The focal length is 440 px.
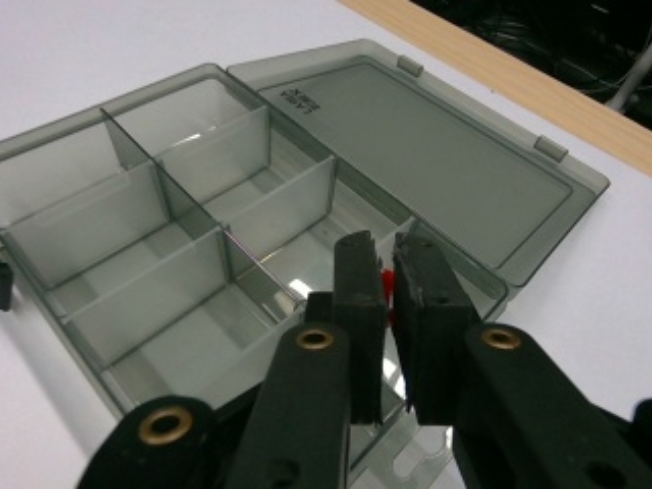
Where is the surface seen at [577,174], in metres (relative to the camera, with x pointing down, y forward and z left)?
(-0.043, 0.260, -0.152)

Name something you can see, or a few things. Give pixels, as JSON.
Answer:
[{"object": "small red pushpin", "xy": [386, 284]}]

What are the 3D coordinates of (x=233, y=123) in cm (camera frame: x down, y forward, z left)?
(-5.8, 21.4, 4.4)

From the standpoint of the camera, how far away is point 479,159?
268mm

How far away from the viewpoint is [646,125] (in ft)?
4.695

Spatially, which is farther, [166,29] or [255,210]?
[166,29]

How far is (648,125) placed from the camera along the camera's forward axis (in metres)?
1.428

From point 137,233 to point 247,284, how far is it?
6.5 centimetres

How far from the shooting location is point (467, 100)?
0.960 feet

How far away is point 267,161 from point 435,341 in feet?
0.656

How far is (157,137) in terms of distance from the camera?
0.240m

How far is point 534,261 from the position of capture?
216mm

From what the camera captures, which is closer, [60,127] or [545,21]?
[60,127]

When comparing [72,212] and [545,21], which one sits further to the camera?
[545,21]

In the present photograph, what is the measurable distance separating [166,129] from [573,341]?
0.760 feet

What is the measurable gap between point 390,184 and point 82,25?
0.862 feet

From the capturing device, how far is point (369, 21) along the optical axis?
372mm

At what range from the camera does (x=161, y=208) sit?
0.706 feet
